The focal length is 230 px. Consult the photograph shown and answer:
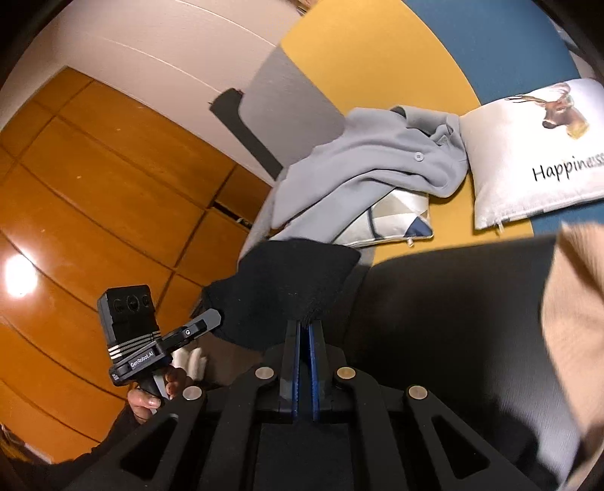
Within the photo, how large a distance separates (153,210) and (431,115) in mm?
1236

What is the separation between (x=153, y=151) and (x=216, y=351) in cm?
116.0

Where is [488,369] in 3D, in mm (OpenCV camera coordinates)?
(139, 77, 118)

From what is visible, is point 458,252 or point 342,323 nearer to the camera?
point 458,252

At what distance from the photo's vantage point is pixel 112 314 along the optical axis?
0.661ft

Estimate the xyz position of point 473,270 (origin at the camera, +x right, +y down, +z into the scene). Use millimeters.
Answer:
(153, 4, 167)

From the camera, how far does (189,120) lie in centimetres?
106.2

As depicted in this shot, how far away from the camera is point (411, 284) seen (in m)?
0.22

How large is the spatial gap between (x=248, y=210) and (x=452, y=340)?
1.32 m

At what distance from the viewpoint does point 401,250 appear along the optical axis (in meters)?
0.48

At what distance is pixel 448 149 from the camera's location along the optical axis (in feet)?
1.28

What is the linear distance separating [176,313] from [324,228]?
90.6 centimetres

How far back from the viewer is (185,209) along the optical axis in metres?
1.12

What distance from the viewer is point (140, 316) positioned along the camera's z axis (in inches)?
9.62

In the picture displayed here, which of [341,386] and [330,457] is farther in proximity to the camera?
[330,457]

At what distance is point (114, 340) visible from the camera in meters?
0.19

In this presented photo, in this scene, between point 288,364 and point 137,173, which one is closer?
point 288,364

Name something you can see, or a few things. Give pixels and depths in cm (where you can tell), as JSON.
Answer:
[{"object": "black sofa seat", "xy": [446, 302], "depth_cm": 17.7}, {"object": "black garment", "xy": [291, 280]}]
